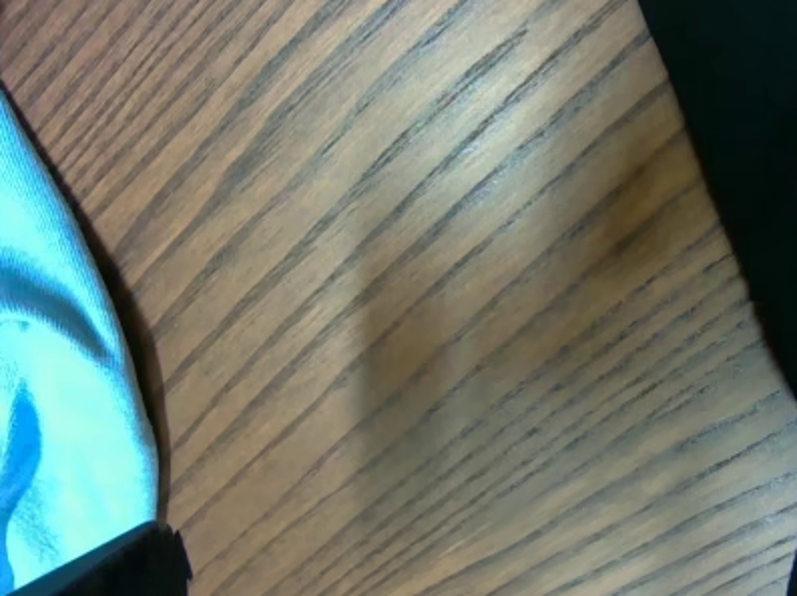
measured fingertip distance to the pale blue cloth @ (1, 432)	6.4 inches.
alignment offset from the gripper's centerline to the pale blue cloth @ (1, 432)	5.4 inches left and 1.3 inches down.
